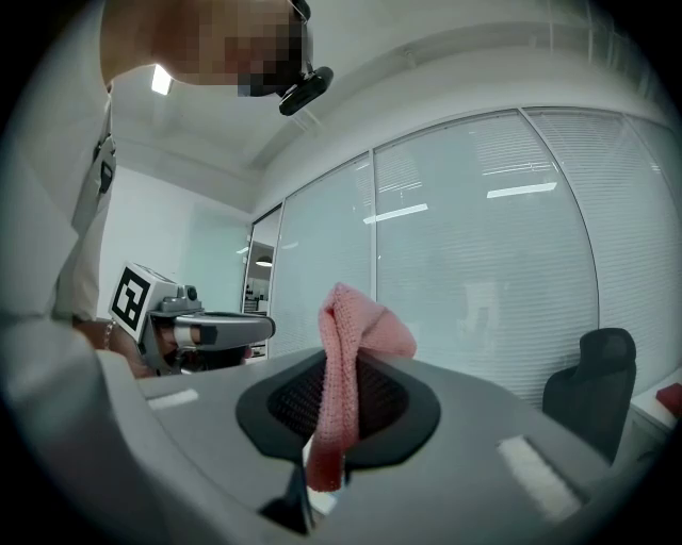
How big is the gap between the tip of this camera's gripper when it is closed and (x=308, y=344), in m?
1.14

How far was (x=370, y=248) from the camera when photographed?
3.047 feet

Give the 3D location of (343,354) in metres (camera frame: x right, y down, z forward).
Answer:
(0.001, 0.049, 0.084)

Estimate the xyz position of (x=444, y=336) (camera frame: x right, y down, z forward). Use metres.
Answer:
(0.458, 0.304, 0.608)

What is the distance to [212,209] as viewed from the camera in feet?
6.25

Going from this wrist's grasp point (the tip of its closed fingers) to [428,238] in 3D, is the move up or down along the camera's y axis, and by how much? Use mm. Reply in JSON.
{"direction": "up", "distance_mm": 198}

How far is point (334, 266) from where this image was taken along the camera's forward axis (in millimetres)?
1080

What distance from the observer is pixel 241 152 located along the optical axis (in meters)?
2.06

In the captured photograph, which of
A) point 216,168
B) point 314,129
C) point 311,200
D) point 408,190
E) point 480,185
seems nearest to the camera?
point 480,185

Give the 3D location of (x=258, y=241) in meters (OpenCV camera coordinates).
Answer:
(-1.192, -0.393, 2.149)

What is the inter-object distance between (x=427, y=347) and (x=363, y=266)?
1.780ft

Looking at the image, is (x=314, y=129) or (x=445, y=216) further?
(x=314, y=129)

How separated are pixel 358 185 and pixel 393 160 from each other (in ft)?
0.99

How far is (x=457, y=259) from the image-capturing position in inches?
24.85

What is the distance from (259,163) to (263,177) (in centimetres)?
27.4

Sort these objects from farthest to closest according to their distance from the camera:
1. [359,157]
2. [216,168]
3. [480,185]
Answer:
[216,168] → [359,157] → [480,185]

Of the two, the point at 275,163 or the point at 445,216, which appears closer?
the point at 445,216

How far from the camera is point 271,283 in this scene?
1.56m

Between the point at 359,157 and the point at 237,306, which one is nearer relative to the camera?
the point at 359,157

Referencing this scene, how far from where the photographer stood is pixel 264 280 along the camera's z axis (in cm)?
201.2

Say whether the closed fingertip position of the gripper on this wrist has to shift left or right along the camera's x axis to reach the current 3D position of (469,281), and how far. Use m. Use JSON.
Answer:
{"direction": "right", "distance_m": 0.559}

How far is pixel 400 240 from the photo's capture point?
822mm

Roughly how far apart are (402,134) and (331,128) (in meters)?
1.01

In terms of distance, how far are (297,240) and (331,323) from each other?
1397 mm

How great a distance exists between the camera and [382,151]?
1.01 metres

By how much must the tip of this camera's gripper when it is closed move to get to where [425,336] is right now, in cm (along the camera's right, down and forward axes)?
(39.5, 26.3, 55.2)

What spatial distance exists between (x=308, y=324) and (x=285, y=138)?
254.1 cm
